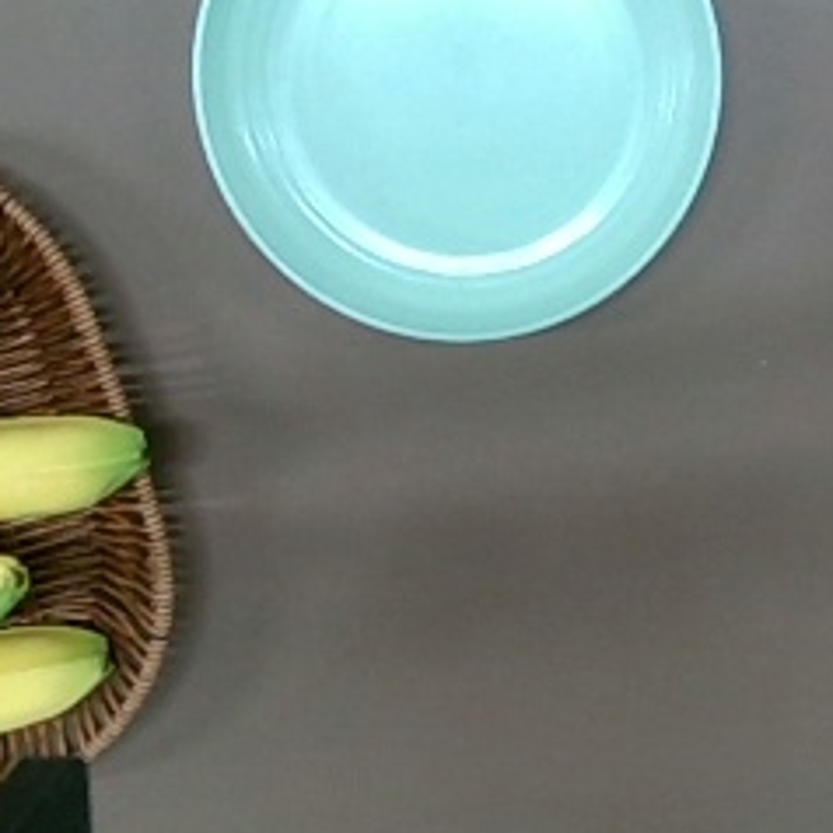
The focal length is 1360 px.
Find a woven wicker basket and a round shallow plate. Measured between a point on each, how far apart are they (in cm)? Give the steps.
Woven wicker basket: at (29, 351), depth ≈ 54.0 cm
Round shallow plate: at (456, 33), depth ≈ 51.9 cm
Difference across the image ≈ 21.2 cm
Depth difference = 54.0 − 51.9 = 2.1 cm
Total distance = √(difference across the image² + depth difference²) = √(21.2² + 2.1²) = 21.3 cm
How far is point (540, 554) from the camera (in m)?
0.563
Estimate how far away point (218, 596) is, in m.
0.567
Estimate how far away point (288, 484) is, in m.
0.557
